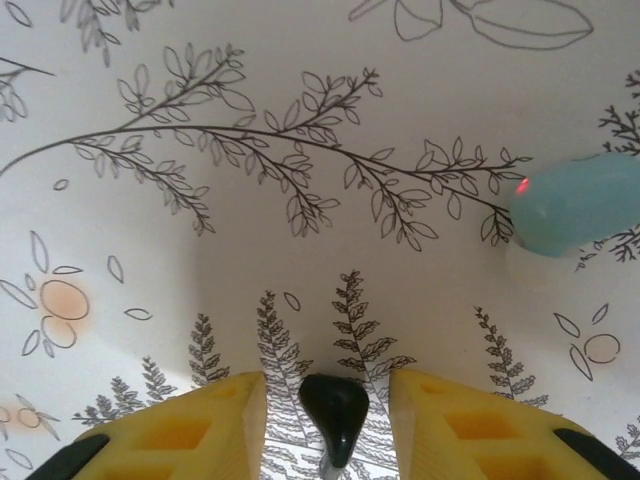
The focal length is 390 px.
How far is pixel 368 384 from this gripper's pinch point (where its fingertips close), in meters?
0.01

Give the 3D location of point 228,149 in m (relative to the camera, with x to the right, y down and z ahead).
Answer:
(-0.019, -0.018, 0.080)

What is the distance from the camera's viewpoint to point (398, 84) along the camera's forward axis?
2.85 inches

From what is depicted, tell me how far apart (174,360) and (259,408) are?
0.03m

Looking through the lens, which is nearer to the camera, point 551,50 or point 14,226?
point 551,50

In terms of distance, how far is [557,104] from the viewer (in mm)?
70

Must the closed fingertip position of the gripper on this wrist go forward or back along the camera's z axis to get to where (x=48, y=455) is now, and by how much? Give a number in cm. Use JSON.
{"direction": "forward", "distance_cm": 2.2}

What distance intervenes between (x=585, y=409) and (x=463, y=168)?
64 millimetres

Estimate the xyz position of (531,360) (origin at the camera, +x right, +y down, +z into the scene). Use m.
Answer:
(0.047, 0.027, 0.087)

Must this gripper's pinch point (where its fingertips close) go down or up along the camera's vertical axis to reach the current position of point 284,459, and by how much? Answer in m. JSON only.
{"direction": "down", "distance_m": 0.024}

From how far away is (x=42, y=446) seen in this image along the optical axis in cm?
11.4

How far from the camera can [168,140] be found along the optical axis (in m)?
0.08

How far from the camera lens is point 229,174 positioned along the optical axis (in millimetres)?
82

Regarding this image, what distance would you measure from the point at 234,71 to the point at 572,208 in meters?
0.07

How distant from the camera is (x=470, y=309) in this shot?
85 millimetres

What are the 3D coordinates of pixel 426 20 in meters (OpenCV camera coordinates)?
(0.018, -0.039, 0.069)

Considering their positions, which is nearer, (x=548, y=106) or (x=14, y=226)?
(x=548, y=106)

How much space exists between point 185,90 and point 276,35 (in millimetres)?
21

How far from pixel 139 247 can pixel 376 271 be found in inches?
2.14

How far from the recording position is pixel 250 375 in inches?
3.43

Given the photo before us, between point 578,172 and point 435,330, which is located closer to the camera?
point 578,172

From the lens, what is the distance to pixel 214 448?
5.9 cm

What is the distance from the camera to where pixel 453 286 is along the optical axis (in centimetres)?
8.3

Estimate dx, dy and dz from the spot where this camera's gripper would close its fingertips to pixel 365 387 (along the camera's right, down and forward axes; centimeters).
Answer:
(0.9, 0.0, 0.1)

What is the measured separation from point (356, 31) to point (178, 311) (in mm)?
72
